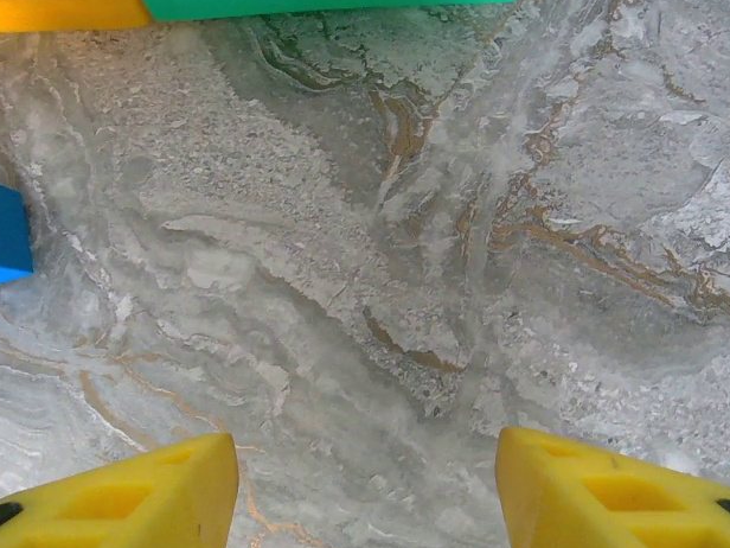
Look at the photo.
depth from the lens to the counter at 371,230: 16.7 cm
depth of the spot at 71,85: 17.9 cm
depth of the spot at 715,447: 15.2 cm
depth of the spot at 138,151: 17.5 cm
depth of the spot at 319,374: 16.1 cm
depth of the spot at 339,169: 17.0 cm
